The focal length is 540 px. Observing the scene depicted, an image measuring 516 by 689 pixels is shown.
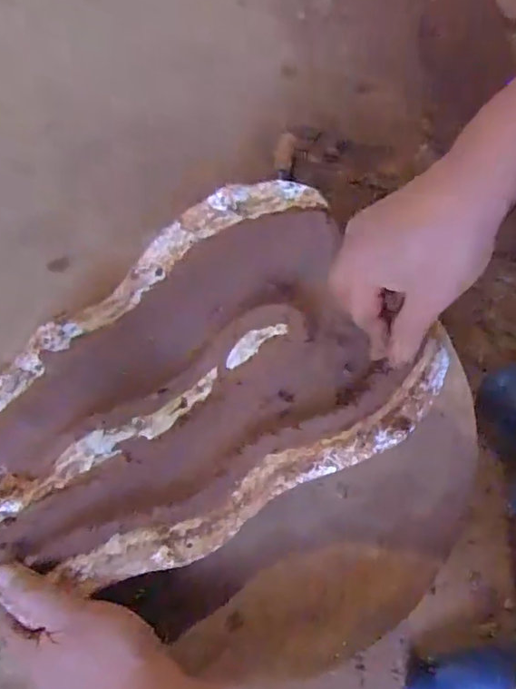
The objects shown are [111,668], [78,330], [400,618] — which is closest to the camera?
[111,668]

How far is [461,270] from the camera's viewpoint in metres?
0.350

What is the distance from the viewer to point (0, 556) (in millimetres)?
372

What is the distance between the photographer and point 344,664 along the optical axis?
0.358 m

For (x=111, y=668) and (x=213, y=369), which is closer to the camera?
(x=111, y=668)

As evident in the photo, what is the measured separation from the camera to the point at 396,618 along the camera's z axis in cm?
37.9

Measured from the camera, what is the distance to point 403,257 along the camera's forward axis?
36.5cm

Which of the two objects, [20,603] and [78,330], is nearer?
[20,603]

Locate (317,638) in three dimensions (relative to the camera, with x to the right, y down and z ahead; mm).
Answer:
(44, 219, 376)

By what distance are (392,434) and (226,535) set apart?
13.9 centimetres

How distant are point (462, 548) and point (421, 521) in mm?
40

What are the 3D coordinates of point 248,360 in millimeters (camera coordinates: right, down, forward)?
(-6, 15, 423)

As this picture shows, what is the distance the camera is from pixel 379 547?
41.9 cm

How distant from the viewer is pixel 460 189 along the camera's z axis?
0.355m

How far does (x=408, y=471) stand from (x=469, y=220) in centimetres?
21.1

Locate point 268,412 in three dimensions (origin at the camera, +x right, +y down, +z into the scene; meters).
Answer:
(0.009, 0.053, 0.407)

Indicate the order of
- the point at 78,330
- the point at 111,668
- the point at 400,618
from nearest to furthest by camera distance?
the point at 111,668 < the point at 400,618 < the point at 78,330

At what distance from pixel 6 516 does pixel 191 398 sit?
150 millimetres

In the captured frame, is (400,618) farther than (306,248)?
No

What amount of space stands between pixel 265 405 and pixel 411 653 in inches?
8.34

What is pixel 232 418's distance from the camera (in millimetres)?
406

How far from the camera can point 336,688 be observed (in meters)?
0.342

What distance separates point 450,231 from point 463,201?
0.065ft
